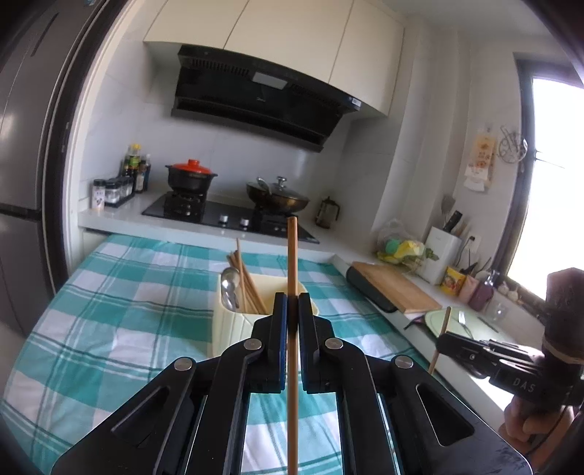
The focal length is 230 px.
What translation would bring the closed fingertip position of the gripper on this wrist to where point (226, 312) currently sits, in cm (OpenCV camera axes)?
(-8.9, 6.4, 16.6)

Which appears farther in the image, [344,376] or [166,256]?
[166,256]

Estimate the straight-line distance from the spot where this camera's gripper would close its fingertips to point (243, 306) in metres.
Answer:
0.276

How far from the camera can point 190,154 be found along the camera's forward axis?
3.582 feet

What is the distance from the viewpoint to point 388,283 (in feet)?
2.269

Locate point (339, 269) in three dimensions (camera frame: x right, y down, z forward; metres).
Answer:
(0.194, 0.107, 0.861)

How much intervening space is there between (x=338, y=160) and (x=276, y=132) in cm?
47.4

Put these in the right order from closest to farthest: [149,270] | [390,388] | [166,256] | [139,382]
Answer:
[390,388] → [139,382] → [149,270] → [166,256]

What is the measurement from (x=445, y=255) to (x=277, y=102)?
108.2 cm

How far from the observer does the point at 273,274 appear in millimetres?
719

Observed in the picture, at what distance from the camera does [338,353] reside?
7.2cm

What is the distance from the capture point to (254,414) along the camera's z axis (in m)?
0.254

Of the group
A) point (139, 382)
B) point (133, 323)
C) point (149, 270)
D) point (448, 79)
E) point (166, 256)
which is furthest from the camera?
point (448, 79)

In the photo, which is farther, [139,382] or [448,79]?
[448,79]

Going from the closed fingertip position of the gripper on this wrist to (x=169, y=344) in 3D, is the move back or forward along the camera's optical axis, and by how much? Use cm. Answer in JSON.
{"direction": "forward", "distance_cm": 19.7}

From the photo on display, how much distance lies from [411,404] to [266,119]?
122.9 centimetres

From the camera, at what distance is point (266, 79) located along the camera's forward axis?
0.837m

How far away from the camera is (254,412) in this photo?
259 mm

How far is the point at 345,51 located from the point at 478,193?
935 millimetres

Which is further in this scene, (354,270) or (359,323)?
(354,270)

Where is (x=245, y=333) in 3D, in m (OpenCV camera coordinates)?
(-0.066, 0.135, 0.309)

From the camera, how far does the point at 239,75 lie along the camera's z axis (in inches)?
32.41

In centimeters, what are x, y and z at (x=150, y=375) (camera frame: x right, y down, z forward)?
(-21.4, 20.4, 25.2)

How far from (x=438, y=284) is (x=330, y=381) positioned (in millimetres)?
1076

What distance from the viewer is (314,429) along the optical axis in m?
0.249

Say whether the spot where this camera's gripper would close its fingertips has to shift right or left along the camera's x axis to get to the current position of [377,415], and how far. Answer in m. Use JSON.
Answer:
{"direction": "right", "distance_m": 0.024}

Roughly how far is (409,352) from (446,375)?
0.407 ft
